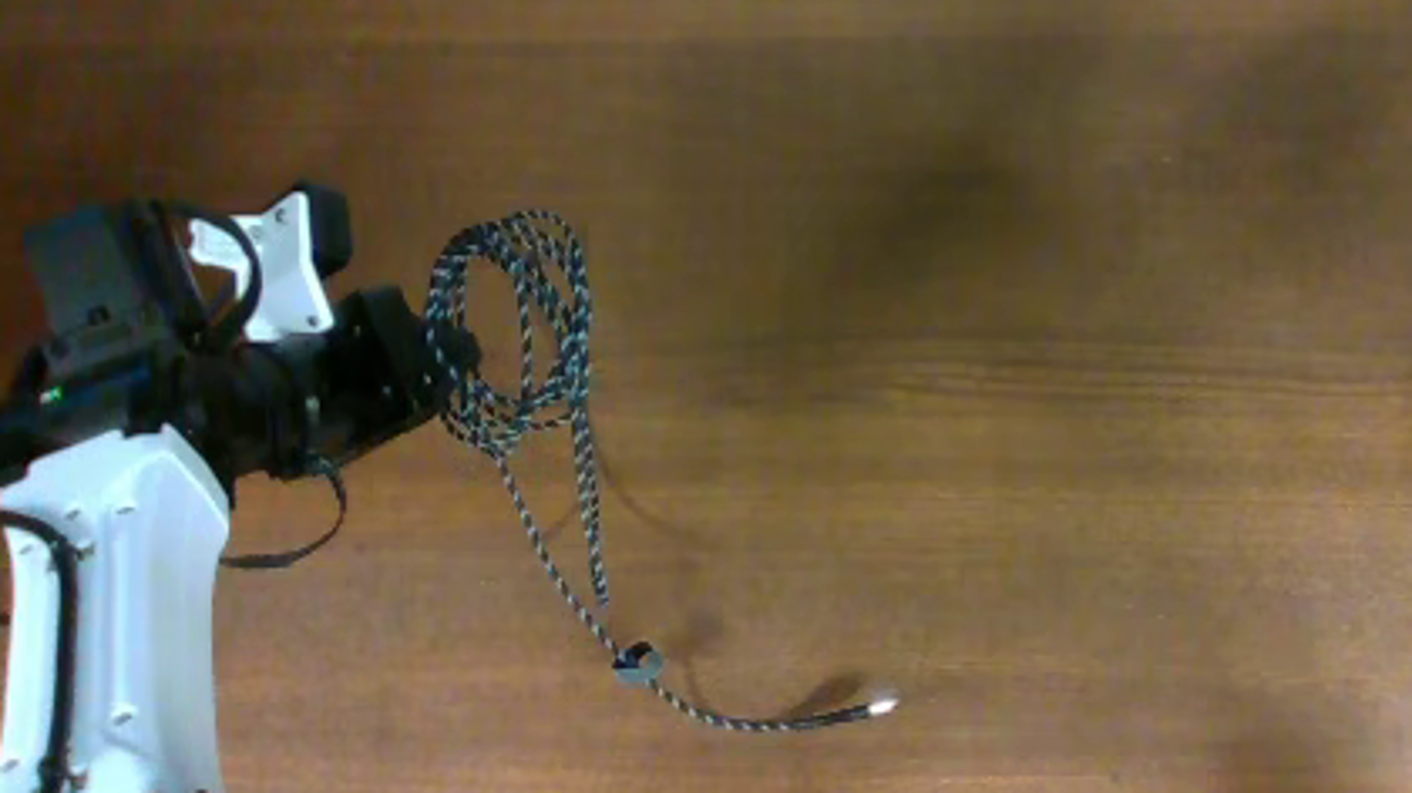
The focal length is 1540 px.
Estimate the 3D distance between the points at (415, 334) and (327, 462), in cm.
7.9
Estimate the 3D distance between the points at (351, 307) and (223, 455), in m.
0.134
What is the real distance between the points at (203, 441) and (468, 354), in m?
0.239
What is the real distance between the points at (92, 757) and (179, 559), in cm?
9.6
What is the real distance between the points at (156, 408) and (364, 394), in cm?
16.8
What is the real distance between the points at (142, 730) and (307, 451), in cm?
26.4
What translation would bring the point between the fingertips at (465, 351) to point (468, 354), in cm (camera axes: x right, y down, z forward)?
0.4, 0.2, -0.7
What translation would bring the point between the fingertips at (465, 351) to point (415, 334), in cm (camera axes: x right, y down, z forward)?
-1.5, -0.9, -4.0
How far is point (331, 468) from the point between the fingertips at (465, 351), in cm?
10.1
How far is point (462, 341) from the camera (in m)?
0.817
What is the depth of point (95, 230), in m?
0.628
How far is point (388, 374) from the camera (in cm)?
71.8
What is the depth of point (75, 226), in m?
0.627
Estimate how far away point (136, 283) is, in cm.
63.2
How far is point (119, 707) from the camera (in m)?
0.461
